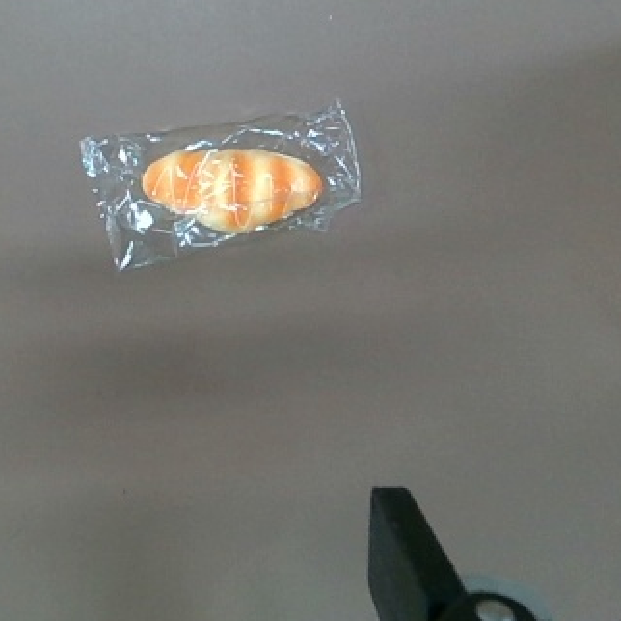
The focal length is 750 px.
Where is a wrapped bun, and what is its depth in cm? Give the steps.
Pixel: (232, 184)
Endpoints: (143, 191), (323, 191)
Size in pixels = 323 - 143 = 180 px
True size ≈ 13.2 cm
Distance = focal length · true size / size in pixels = 750 · 13.2 / 180 = 55.0 cm
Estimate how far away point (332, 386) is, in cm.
58.9
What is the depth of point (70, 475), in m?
0.600
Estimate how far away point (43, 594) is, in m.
0.620
